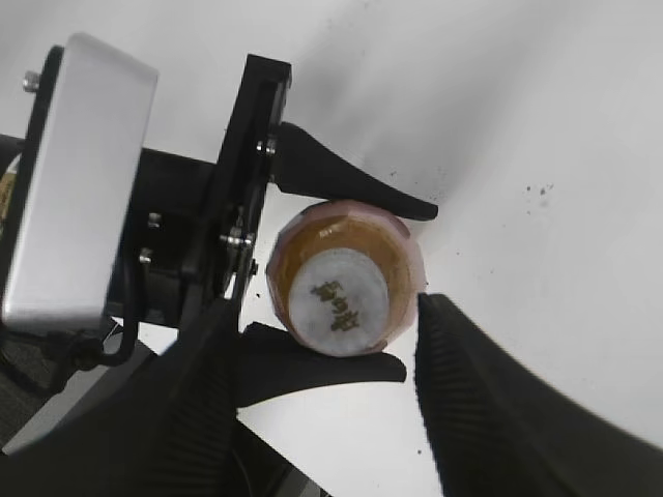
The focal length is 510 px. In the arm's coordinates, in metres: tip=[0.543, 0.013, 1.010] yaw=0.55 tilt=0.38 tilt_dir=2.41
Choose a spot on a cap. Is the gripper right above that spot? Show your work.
Cap: at (340, 293)
Going straight down, the gripper lands at: (335, 318)
Offset right in the image: about 0.001 m
Offset up in the image: about 0.008 m
Image right, in the arm's axes = (cos(yaw), sin(yaw)) = (cos(0.55), sin(0.55)) = (0.853, 0.523)
Image up, in the arm's axes = (-sin(yaw), cos(yaw)) = (-0.523, 0.853)
Move = offset right * image right + offset up * image up = 0.001 * (0.853, 0.523) + 0.008 * (-0.523, 0.853) = (-0.003, 0.007) m
Target = tip + move = (0.543, 0.013) + (-0.003, 0.007) = (0.540, 0.020) m
Distance to move = sqrt((-0.003)^2 + 0.007^2) = 0.008 m
Lined up (within 0.02 m)? 0.008 < 0.02, so yes
